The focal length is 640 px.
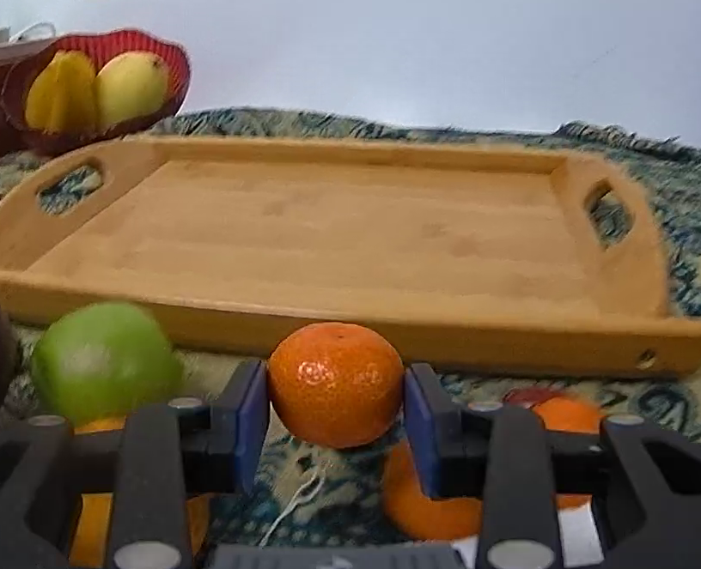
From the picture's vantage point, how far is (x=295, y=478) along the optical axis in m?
0.218

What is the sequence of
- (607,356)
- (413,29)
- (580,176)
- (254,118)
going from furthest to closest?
(413,29)
(254,118)
(580,176)
(607,356)

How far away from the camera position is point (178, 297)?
265 mm

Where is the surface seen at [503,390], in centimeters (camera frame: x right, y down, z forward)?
(6.2, 4.4, 25.1)

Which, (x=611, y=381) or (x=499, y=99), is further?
(x=499, y=99)

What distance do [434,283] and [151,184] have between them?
9.69 inches

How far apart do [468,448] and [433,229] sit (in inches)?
11.04

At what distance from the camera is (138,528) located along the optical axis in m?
0.065

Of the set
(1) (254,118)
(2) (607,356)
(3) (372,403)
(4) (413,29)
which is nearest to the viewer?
(3) (372,403)

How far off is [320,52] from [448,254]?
551 mm

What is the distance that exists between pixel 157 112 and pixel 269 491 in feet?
1.693

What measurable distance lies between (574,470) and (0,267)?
12.47 inches

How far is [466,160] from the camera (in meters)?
0.467

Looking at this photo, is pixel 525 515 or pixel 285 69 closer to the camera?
pixel 525 515

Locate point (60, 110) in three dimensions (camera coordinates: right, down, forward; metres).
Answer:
(-0.291, -0.170, 0.578)

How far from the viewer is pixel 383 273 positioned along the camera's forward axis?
0.326 m

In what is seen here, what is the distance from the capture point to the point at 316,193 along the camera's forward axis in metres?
0.430

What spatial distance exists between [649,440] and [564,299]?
0.220 meters

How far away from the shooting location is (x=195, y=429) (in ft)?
0.339

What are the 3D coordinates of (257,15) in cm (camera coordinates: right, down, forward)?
(-12.5, -35.8, 79.4)

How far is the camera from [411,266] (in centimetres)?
33.1

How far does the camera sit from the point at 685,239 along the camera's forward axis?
375mm

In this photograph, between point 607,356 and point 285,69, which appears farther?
point 285,69
